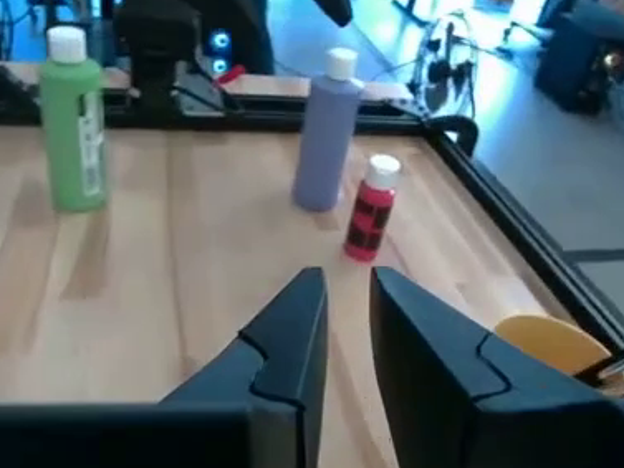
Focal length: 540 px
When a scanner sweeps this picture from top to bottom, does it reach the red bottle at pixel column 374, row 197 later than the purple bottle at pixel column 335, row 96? yes
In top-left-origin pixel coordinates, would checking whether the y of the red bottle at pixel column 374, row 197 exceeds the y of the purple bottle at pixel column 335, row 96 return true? yes
